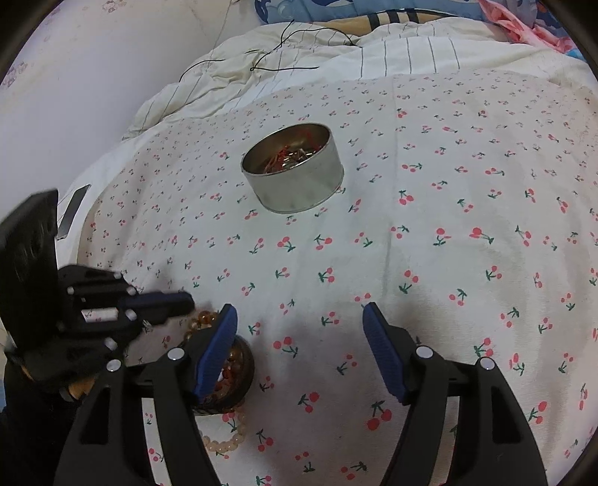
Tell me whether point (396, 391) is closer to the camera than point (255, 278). yes
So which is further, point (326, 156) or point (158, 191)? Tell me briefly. Of point (326, 156) and point (158, 191), the one with the larger depth is point (158, 191).
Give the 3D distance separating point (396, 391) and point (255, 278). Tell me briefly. Going straight from point (396, 391) to point (255, 278) covers 5.6 inches.
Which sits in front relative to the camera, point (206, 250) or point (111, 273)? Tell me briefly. Between point (206, 250) and point (111, 273), the one closer to the camera is point (111, 273).
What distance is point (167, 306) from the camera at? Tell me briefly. The distance between the lens and point (167, 306) is 5.6 inches.
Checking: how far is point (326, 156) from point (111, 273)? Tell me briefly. Straight-line distance, point (326, 156) to point (111, 273): 8.5 inches.
